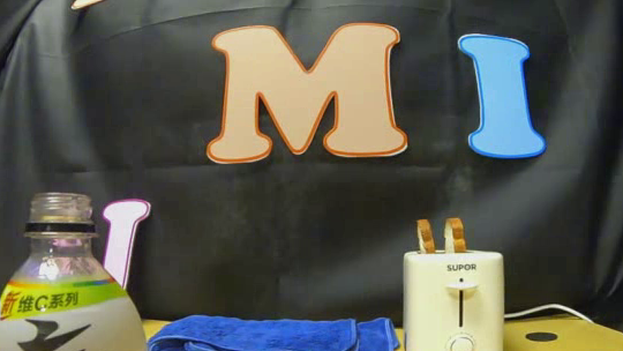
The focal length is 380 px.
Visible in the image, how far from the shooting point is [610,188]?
2.226 feet

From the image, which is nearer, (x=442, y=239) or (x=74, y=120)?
(x=442, y=239)

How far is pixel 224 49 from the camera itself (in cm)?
72.5

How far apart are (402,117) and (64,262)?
69.0 centimetres

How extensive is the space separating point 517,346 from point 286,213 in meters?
0.51

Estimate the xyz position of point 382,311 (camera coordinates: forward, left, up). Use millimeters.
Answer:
(675, -139, -306)

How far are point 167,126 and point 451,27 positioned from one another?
0.68 meters

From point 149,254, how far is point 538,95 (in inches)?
38.05

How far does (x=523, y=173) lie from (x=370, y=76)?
1.313ft

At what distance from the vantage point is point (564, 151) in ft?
2.27

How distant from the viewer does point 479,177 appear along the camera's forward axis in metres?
0.71

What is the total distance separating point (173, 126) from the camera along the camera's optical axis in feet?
2.50

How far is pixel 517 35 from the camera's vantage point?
74.1 centimetres

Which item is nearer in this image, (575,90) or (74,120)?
(575,90)

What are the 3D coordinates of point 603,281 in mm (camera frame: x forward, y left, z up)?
(639, -700, -258)

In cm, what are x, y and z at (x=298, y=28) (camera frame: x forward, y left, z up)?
(75.5, 3.9, 37.1)

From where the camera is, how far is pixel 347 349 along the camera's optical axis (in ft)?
1.47

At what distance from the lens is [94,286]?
0.11 metres

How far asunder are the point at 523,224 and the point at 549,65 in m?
0.46

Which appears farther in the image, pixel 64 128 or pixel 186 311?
pixel 64 128

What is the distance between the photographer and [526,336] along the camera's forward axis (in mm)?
481
